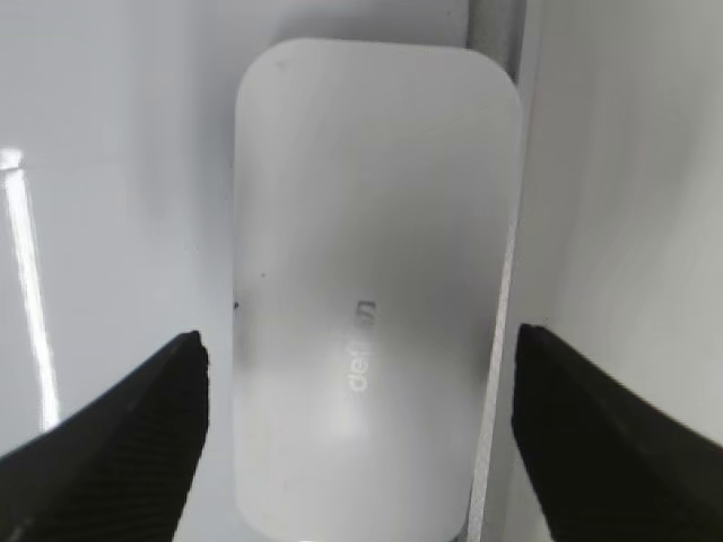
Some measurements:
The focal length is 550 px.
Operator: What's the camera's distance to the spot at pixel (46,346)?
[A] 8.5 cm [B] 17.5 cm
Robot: [B]
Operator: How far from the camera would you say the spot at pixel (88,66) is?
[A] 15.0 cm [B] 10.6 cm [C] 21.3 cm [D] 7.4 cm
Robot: [A]
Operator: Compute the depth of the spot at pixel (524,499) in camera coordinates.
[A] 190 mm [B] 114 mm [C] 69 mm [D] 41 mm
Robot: [A]
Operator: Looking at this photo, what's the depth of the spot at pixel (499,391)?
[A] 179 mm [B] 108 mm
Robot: [A]
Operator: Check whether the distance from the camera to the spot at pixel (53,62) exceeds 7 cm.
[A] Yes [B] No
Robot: [A]
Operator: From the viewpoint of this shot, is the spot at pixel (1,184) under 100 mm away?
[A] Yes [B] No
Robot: [B]
